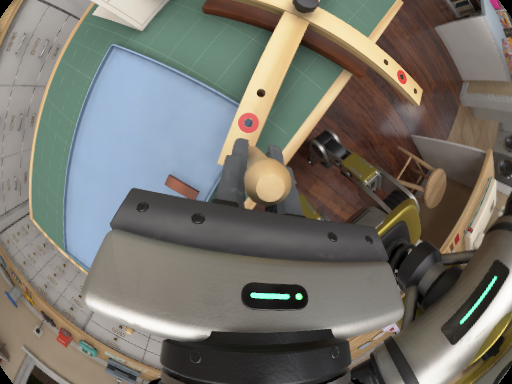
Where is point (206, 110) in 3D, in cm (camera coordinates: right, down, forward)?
(-7.7, -12.6, 26.3)

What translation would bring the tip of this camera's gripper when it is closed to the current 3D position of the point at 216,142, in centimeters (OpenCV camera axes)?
(-6.2, -4.5, 13.3)

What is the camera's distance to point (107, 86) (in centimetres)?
22.4

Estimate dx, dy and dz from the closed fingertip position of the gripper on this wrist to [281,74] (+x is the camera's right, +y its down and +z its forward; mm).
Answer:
(31, -110, 45)

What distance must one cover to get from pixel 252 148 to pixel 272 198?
87mm

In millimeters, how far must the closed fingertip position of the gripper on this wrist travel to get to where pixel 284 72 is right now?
126

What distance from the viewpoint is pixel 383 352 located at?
13.1 centimetres

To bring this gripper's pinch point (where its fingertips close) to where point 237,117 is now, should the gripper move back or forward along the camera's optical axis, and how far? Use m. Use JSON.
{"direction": "forward", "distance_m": 0.059}

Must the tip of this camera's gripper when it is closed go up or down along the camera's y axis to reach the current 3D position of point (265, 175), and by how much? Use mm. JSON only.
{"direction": "down", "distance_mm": 26}

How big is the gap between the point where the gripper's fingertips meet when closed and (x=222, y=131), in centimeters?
15.1

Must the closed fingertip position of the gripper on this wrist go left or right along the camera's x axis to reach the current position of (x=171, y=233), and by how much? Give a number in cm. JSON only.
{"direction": "left", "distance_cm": 2.6}

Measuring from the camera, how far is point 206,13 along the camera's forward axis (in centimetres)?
20.4

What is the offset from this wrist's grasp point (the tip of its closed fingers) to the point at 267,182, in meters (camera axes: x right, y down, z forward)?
(0.004, 0.028, -0.074)

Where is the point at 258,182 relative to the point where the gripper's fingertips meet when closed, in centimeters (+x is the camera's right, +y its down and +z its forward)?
(0.1, 2.8, -7.5)

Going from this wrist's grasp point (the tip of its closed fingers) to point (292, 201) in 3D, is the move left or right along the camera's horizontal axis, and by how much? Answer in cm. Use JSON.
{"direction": "right", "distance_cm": 1.9}

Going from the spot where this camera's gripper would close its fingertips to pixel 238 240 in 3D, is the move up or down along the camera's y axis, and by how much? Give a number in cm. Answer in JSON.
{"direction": "down", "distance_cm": 4.8}

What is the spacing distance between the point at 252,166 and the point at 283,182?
1.5 cm

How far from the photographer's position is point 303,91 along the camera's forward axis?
268 mm

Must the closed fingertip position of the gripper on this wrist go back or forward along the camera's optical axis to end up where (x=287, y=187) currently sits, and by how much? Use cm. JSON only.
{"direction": "back", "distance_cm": 7.0}

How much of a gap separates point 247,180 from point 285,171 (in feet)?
0.055
